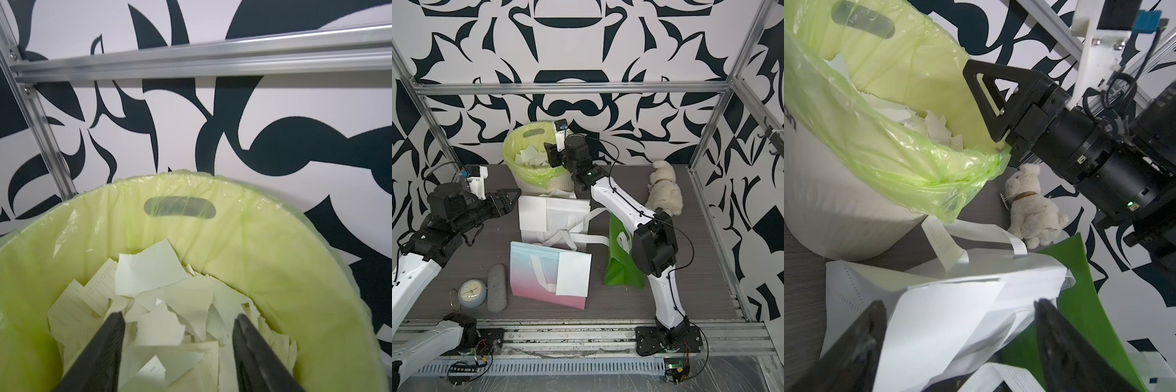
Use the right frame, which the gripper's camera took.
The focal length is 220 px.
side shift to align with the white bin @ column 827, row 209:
left by 13.8 cm
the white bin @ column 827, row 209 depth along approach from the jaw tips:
13.6 cm
